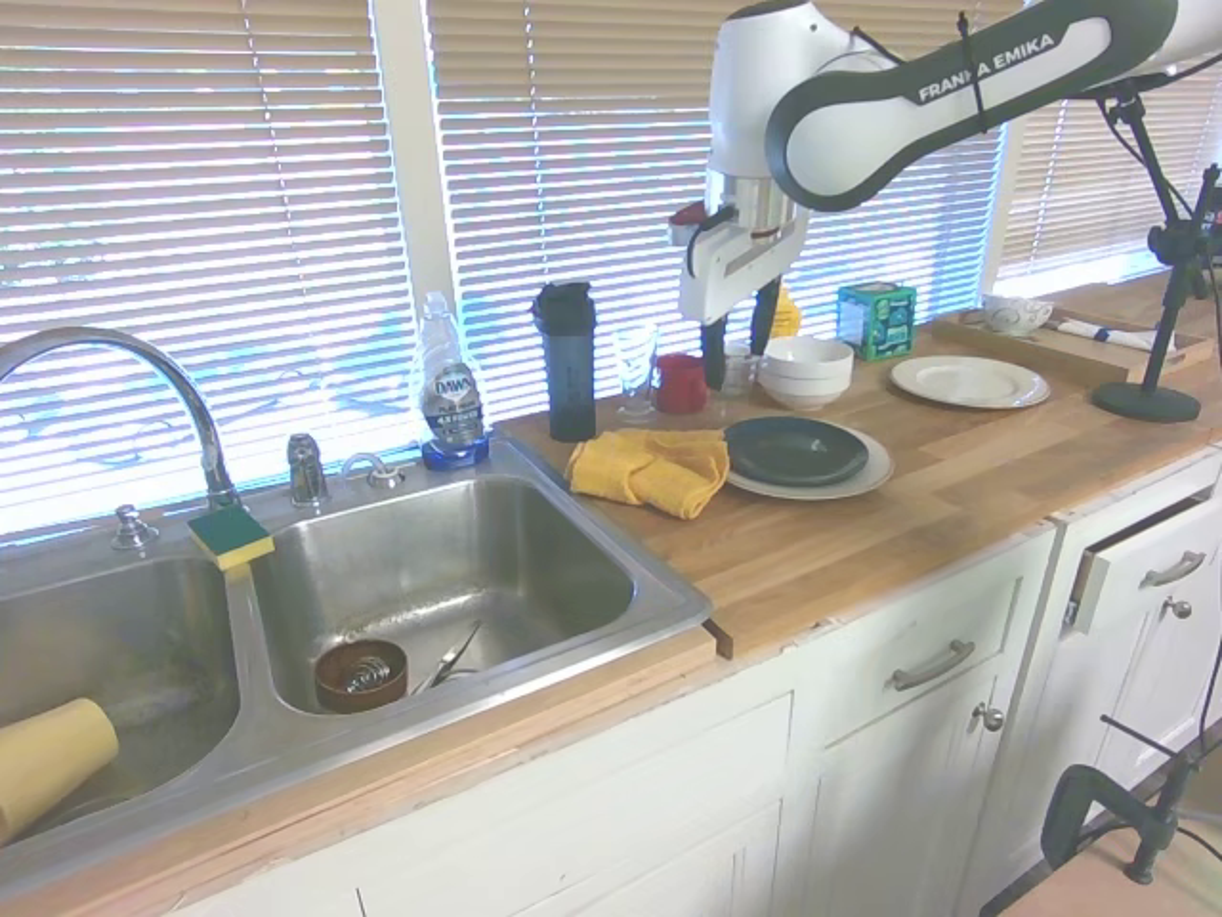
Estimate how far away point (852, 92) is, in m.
0.54
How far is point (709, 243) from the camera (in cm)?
68.6
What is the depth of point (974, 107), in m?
0.52
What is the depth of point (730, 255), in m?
0.70
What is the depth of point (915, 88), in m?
0.52
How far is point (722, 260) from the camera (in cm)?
69.6
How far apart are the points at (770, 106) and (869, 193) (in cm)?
13.1
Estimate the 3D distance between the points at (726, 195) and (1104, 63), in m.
0.30
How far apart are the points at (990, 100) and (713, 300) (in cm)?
27.3
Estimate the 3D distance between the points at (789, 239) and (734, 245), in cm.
11.8
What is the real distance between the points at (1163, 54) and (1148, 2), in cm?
4.4
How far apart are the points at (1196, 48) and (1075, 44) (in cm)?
8.9
